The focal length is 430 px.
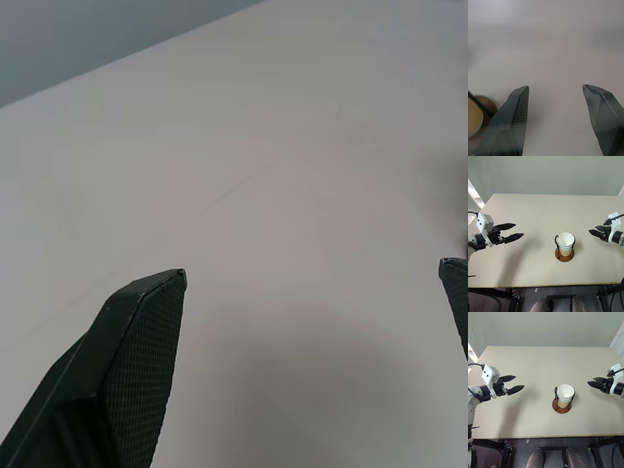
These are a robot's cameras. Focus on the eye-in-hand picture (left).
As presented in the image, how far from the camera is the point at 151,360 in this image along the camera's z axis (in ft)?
0.260

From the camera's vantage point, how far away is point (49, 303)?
29.2 centimetres

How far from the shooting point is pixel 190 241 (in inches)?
12.44

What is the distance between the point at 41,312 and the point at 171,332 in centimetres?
22.6

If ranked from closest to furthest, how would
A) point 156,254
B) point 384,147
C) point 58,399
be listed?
point 58,399 → point 156,254 → point 384,147

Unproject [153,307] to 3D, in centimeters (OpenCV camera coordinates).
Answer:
(-1.5, 1.4, 8.3)

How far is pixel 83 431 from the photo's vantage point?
62mm

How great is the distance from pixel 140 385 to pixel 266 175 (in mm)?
301

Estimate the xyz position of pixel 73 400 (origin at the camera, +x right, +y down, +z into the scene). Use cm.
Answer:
(-2.2, 2.3, 6.1)

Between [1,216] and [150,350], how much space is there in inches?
13.57

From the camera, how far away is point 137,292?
81 millimetres

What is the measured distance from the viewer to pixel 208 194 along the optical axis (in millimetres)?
354

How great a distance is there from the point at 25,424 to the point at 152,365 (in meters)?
0.023

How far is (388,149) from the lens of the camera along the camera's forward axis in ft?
1.203

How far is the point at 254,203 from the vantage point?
33.9 centimetres

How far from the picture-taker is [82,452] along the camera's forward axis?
63 millimetres

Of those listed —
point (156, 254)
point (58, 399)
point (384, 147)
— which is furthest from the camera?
point (384, 147)

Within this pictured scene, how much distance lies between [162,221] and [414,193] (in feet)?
0.645

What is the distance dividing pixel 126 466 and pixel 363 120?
39.7 cm

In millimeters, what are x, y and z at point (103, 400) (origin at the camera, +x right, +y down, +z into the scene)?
(-18, 24, 62)

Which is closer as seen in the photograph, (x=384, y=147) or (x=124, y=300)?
(x=124, y=300)
